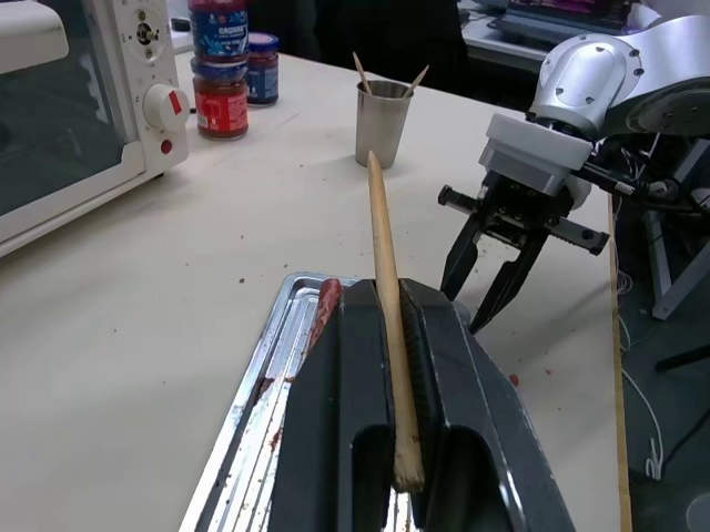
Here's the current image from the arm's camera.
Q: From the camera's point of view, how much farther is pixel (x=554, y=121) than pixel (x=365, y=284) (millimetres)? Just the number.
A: 170
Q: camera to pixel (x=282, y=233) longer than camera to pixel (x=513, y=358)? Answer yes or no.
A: Yes.
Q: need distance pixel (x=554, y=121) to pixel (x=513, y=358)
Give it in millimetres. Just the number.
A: 165
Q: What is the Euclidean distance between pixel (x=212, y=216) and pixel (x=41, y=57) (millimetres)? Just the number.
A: 179
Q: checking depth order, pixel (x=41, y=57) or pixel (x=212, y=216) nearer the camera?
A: pixel (x=41, y=57)
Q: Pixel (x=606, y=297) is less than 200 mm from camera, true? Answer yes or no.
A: No.
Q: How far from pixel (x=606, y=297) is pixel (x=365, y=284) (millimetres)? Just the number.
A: 370
